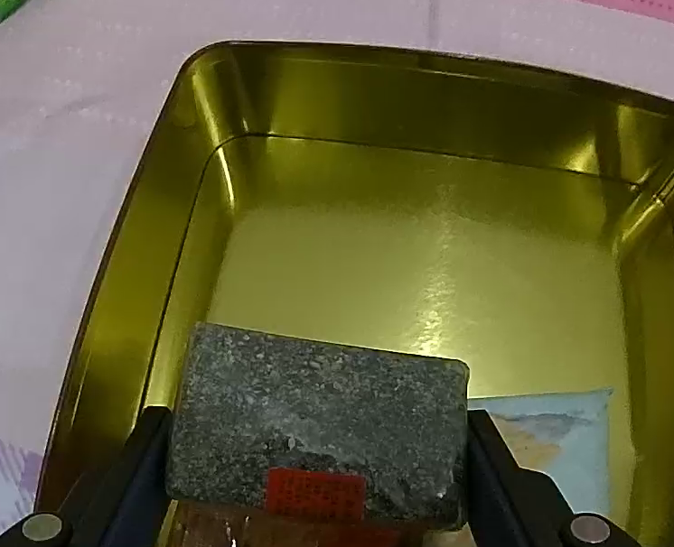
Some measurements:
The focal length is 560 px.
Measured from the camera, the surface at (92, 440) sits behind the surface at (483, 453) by 2cm.
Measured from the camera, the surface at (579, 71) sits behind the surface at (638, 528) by 7cm.
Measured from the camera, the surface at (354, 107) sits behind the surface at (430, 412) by 7cm.
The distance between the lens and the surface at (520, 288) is 17cm.
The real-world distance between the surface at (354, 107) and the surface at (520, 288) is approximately 8cm.
